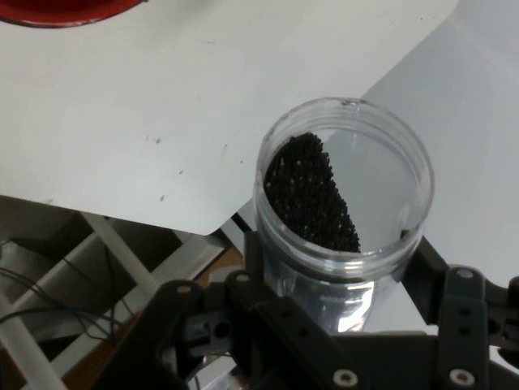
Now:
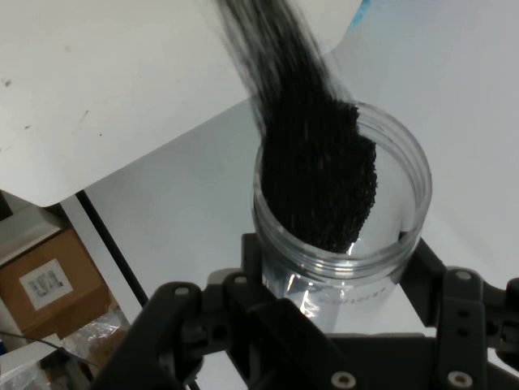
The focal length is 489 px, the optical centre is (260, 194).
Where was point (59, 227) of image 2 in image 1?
[223, 247]
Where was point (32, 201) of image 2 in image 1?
[194, 231]
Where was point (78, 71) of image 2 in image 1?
[211, 113]
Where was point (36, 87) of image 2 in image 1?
[180, 137]
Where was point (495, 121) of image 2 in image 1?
out of view
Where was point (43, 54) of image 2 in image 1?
[180, 109]
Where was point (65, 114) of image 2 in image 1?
[208, 152]
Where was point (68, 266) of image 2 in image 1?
hidden
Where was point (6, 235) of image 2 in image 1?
[181, 263]
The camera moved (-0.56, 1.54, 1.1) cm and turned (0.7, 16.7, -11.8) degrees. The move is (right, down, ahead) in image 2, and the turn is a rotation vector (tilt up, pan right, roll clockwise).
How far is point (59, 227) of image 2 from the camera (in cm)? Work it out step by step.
Same point in image 1: (223, 247)
Lens distortion: small
Without the rotation = (223, 247) rotated by (-0.7, -16.7, 11.8) degrees = (61, 232)
Shift in y = 232 - 227 = 5 px, too small to triangulate
Depth by eye ≈ 123.0 cm
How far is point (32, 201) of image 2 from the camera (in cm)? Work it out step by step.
Same point in image 1: (194, 231)
Lens distortion: small
Without the rotation = (194, 231) rotated by (-0.7, -16.7, 11.8) degrees = (32, 209)
Shift in y = 209 - 201 = 8 px, too small to triangulate
Depth by eye ≈ 73.2 cm
